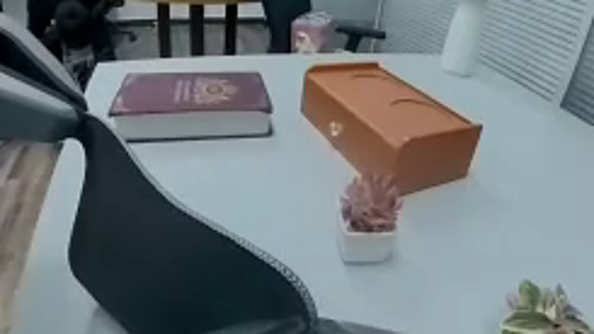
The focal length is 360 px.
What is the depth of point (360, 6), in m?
1.990
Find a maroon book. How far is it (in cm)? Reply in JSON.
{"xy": [156, 102], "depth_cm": 47.4}
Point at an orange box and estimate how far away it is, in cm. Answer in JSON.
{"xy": [381, 124], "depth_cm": 43.8}
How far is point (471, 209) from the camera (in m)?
0.423
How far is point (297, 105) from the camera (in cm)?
61.6
